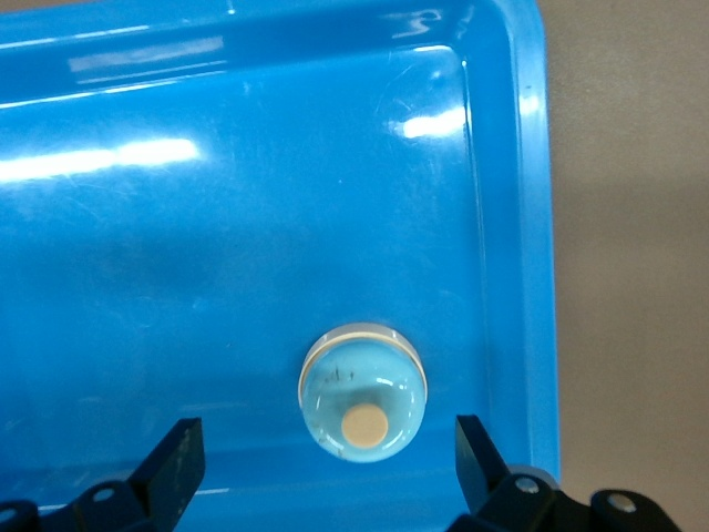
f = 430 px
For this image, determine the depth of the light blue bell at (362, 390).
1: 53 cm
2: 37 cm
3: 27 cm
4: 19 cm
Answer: 4
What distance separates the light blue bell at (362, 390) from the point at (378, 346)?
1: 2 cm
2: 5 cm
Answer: 1
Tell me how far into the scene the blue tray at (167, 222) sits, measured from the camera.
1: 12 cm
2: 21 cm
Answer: 2
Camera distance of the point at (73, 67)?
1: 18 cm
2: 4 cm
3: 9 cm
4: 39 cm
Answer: 1
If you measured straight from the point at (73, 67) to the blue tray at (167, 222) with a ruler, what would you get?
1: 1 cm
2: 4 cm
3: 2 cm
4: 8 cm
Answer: 4
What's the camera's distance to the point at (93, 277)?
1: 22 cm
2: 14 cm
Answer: 1
